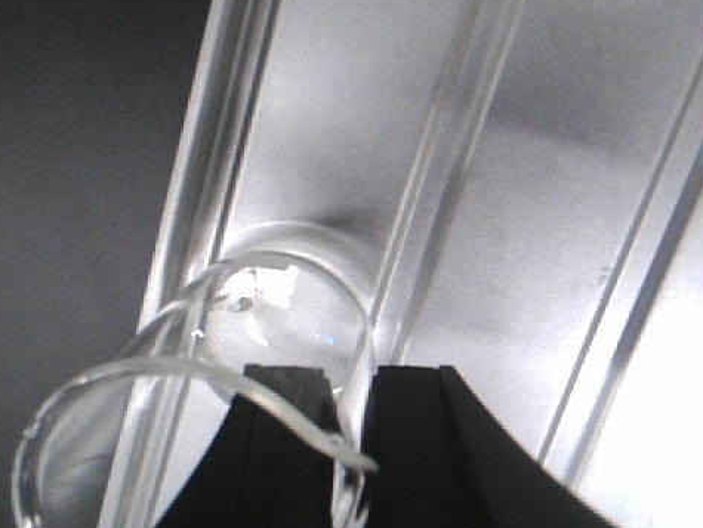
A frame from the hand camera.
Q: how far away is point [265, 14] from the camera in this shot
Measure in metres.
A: 0.147 m.
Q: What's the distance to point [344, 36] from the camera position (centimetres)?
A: 14.8 cm.
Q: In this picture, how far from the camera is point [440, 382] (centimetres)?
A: 10.8 cm.
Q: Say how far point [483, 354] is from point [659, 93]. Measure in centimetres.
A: 6.7 cm.
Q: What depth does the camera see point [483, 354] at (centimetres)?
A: 16.8 cm.
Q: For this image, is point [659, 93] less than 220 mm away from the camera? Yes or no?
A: Yes.
